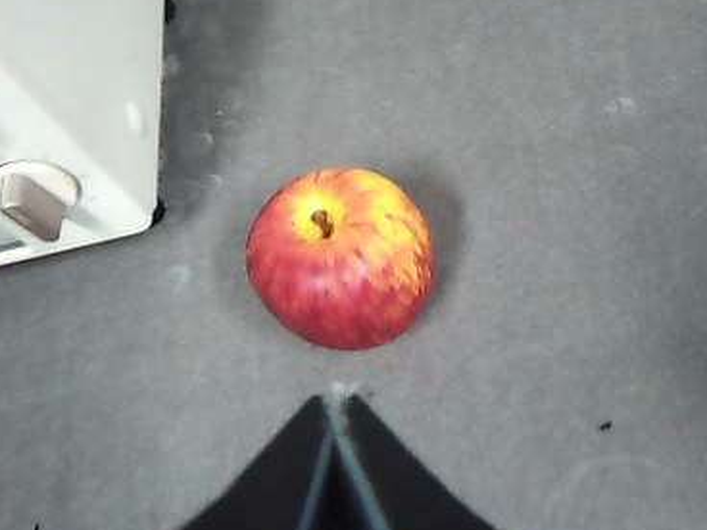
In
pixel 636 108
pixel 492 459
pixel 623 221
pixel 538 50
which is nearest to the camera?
pixel 492 459

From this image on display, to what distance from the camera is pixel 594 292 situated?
36.9 centimetres

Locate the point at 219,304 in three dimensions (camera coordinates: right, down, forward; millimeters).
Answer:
(-65, 19, 417)

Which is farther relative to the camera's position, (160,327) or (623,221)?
(160,327)

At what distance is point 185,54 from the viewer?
50.4 centimetres

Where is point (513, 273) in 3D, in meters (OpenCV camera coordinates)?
(0.071, 0.004, 0.383)

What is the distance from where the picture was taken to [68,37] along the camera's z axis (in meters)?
0.359

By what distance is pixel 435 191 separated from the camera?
0.414 meters

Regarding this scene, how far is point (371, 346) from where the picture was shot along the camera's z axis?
14.47 inches

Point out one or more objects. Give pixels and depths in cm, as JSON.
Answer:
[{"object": "apple", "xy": [341, 258], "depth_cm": 33.5}]

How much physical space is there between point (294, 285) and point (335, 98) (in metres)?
0.152

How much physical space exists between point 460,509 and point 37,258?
40.9cm

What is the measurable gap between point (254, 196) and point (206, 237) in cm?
3.2

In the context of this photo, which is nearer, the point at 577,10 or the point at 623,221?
the point at 623,221

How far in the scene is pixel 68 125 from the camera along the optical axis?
1.137 ft

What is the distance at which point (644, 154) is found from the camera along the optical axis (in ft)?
1.288

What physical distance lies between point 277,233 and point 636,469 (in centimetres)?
16.5

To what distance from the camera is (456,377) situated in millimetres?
368
